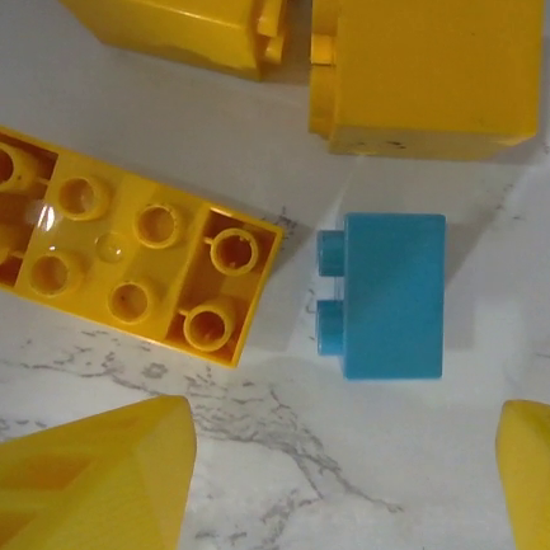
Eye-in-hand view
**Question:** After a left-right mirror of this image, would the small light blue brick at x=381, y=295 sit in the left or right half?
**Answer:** left

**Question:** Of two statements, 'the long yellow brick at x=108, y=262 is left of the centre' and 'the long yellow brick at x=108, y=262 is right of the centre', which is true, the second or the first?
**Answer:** the first

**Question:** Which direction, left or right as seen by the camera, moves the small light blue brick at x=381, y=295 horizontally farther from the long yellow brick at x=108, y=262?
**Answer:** right

